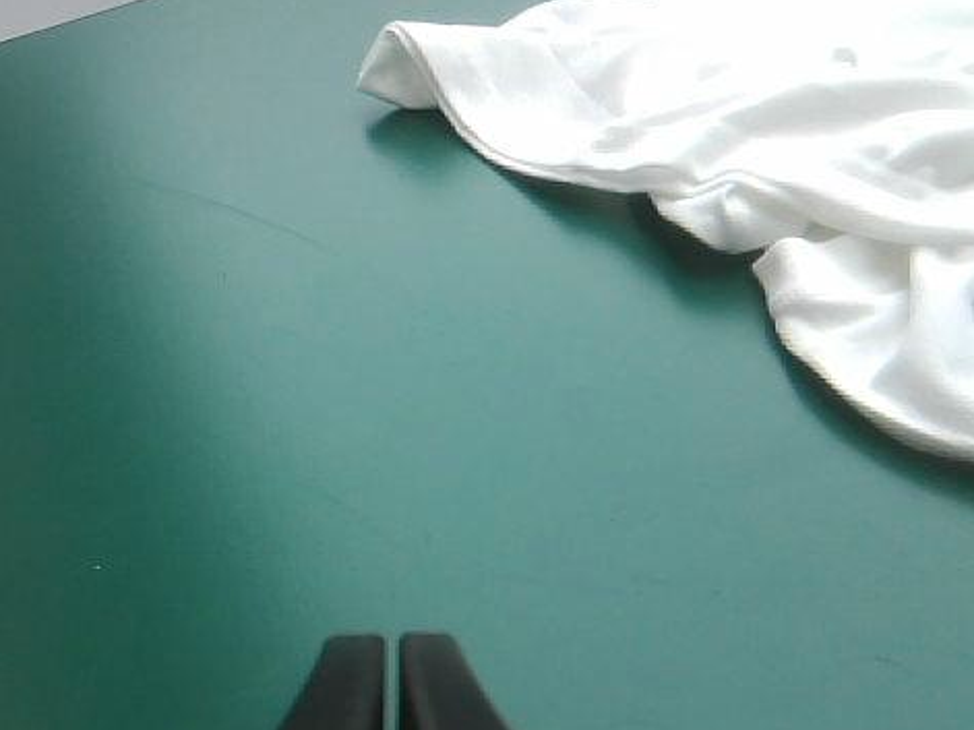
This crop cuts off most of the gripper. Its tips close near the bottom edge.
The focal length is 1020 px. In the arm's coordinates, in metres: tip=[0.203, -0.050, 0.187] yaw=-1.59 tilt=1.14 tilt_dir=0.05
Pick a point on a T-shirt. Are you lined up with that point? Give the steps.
T-shirt: pixel (809, 156)
Spot straight below the gripper: below the picture
Offset right in the picture: about 0.127 m
Offset up in the picture: about 0.237 m
Picture right, in the arm's axes = (cos(yaw), sin(yaw)) = (cos(-1.59), sin(-1.59)) = (-0.019, -1.000)
Picture up, in the arm's axes = (-sin(yaw), cos(yaw)) = (1.000, -0.019)
Move = offset right * picture right + offset up * picture up = 0.127 * (-0.019, -1.000) + 0.237 * (1.000, -0.019) = (0.235, -0.132) m
Target = tip + move = (0.203, -0.050) + (0.235, -0.132) = (0.438, -0.182) m
Distance to move = sqrt(0.235^2 + (-0.132)^2) = 0.270 m
Lined up (within 0.02 m)? 0.270 >= 0.02, so no
